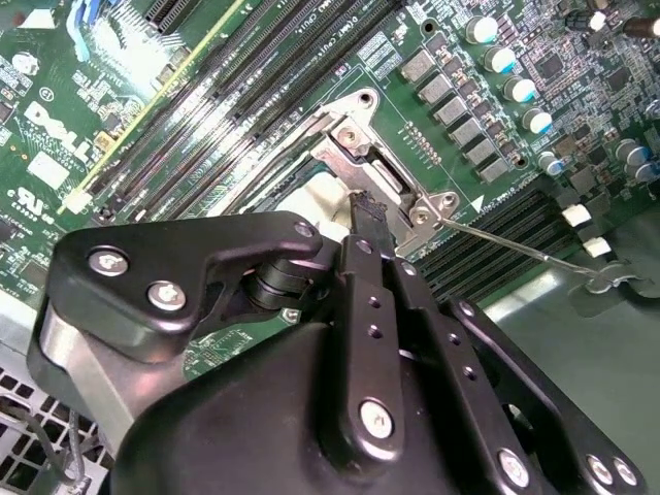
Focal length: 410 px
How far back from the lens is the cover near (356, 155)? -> 16.2 centimeters
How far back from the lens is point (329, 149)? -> 15.5 centimeters
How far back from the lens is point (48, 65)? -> 14.5 centimeters
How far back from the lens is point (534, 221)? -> 17.5 centimeters
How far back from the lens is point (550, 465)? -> 8.5 centimeters
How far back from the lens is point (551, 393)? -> 9.6 centimeters
